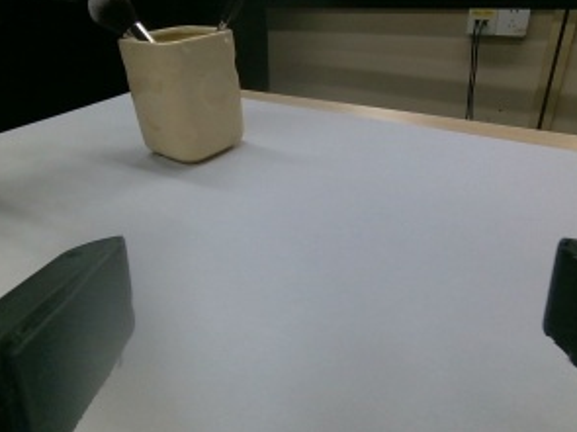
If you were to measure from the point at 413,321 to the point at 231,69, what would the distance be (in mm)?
282

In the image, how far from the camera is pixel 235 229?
11.75 inches

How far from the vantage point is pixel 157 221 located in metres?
0.317

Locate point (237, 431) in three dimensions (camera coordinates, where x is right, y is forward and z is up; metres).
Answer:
(-0.020, 0.171, -0.087)

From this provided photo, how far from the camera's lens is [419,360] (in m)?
0.192

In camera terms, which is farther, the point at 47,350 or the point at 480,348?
the point at 480,348

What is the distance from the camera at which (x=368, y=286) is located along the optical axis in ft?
0.780

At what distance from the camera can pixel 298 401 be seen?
0.589 feet

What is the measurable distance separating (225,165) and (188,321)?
0.198m

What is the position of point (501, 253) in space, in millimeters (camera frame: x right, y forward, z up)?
(130, 254, -23)

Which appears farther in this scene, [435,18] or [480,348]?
[435,18]

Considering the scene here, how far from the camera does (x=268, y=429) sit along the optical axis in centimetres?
17.0

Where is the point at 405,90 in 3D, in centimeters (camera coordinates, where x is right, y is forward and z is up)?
(42.3, 152.4, 45.1)

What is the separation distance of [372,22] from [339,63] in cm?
19.5

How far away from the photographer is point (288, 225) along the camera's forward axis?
298mm

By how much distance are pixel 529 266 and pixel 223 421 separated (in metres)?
0.186

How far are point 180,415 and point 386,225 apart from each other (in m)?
0.175

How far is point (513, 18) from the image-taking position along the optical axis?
4.072ft

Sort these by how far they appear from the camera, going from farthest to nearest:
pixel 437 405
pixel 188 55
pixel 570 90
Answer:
pixel 570 90 > pixel 188 55 > pixel 437 405

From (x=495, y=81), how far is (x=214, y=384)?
1.450 m

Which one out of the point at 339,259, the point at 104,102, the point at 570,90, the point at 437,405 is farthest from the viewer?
the point at 570,90

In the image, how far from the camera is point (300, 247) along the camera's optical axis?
0.904ft

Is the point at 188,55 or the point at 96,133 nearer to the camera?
the point at 188,55
